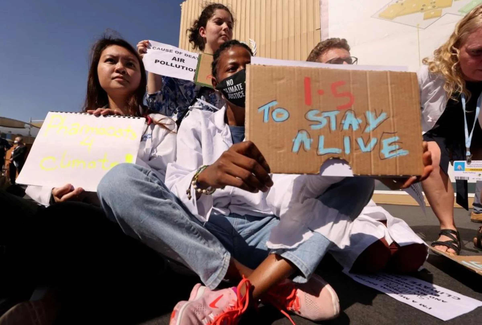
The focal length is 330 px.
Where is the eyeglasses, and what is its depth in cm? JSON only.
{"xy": [343, 60], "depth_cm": 148.6}
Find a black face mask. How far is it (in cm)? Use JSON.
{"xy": [234, 88], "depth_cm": 112.0}
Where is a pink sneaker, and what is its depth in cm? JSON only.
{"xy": [305, 299], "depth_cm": 85.5}
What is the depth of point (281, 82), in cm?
80.1
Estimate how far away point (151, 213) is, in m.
0.838
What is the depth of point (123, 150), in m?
1.142
